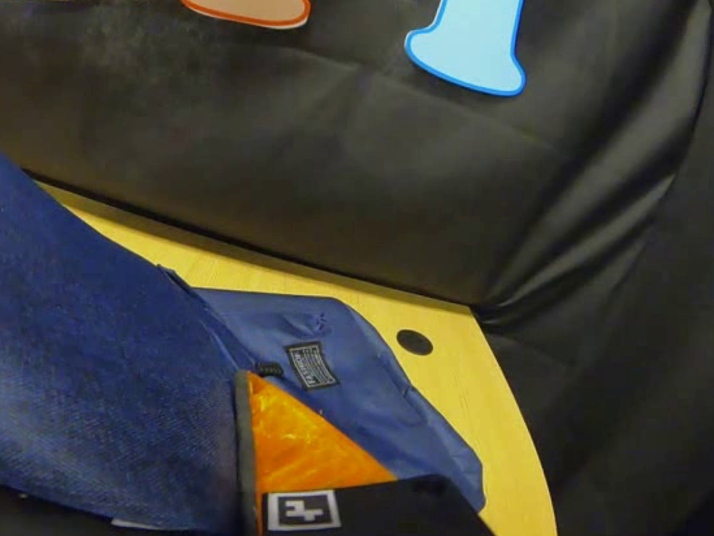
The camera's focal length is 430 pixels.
Looking at this photo, is the spot at pixel x=527, y=345 farther from the camera than the spot at pixel x=407, y=441? Answer: Yep.
The spot at pixel x=409, y=232 or the spot at pixel x=288, y=69: which one is farther away from the camera? Answer: spot at pixel x=409, y=232
I need to know which is nearer the camera, the spot at pixel x=548, y=138 or the spot at pixel x=438, y=280. Answer: spot at pixel x=548, y=138
what is distance between the spot at pixel x=409, y=232 and the spot at pixel x=407, y=441
Use centimeters. Number only. Answer: 37.1
From the spot at pixel x=527, y=345, how far is the spot at pixel x=548, y=138? Use centimeters. Number only. Answer: 42.7
Tell me the distance between the camera and the spot at pixel x=470, y=301. Use centimeters. Number only. Answer: 67.1
how far apart the spot at pixel x=470, y=301 and the spot at pixel x=288, y=69
Use centimeters. Number only. Answer: 48.1
